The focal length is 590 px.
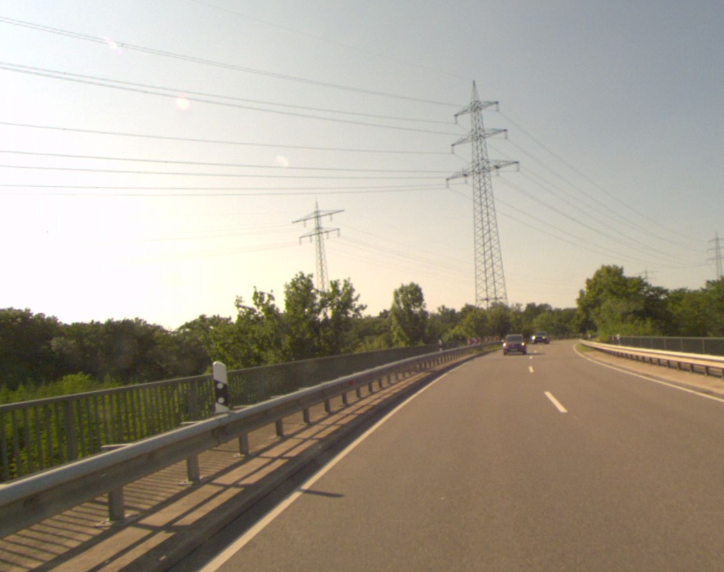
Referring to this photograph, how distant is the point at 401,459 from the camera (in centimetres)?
780

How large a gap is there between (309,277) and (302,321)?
440 cm

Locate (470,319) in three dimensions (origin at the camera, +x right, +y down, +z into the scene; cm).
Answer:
(1245, 372, 6614)

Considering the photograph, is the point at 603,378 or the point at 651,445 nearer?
the point at 651,445

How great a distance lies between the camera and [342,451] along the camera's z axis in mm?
8718

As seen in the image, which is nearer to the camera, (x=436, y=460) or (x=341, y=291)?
(x=436, y=460)

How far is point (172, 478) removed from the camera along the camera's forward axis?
539 cm

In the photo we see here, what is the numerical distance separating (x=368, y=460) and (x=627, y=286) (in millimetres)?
57436

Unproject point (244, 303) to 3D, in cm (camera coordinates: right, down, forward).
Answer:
(-518, 84, 2840)

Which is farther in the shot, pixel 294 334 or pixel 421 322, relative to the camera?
pixel 421 322

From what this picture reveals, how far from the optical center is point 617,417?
37.6 ft

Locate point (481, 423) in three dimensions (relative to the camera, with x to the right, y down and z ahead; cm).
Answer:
(221, 252, 1057)

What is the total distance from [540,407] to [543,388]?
5.13 metres

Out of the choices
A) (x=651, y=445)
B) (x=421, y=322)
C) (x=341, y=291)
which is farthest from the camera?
(x=421, y=322)

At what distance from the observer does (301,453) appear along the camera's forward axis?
834 cm

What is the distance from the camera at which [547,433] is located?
1015 centimetres

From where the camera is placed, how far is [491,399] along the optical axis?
15.9 m

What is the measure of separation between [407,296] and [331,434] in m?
44.3

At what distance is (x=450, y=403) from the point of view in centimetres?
1369

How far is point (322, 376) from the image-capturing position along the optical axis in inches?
576

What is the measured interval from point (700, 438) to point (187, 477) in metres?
7.81

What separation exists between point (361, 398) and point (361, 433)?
13.2ft

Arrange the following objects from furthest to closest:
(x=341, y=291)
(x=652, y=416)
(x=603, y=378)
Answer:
(x=341, y=291)
(x=603, y=378)
(x=652, y=416)
